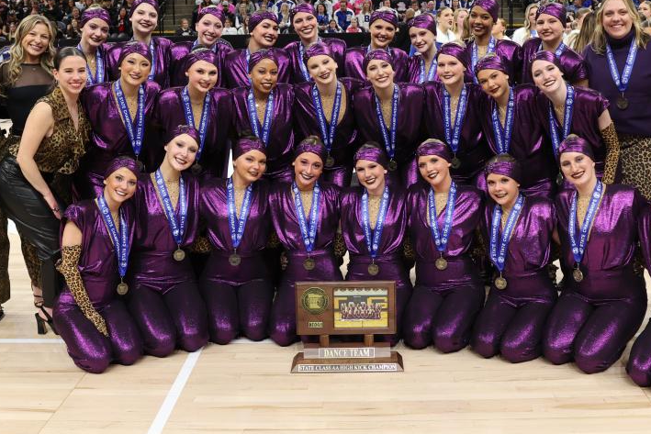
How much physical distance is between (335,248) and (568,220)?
1.29m

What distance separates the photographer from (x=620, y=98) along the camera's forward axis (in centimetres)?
447

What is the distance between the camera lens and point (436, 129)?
473cm

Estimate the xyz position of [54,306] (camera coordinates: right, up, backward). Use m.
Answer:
(-1.42, -0.46, -4.51)

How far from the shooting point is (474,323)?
4.38 metres

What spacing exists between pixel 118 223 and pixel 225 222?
0.54m

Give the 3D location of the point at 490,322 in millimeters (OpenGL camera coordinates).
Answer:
(839, -532, -4298)

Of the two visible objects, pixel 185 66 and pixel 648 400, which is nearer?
pixel 648 400

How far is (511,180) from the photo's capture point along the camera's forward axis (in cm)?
413

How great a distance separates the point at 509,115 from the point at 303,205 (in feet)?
4.01

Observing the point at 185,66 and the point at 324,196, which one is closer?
the point at 324,196

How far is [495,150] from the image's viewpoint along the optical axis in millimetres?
4630

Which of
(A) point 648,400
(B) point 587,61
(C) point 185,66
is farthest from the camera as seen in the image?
(C) point 185,66

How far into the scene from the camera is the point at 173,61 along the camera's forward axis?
18.2 ft

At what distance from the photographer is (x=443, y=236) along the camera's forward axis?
4328 millimetres

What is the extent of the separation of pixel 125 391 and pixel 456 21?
5.35 metres

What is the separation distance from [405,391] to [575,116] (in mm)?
1689

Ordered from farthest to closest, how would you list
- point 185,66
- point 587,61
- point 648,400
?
point 185,66 > point 587,61 > point 648,400

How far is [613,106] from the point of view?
4.50m

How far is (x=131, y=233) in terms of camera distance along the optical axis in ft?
14.4

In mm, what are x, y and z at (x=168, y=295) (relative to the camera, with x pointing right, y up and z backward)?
(-835, -416, -4553)

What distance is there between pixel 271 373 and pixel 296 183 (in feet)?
3.36

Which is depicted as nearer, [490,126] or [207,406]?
[207,406]
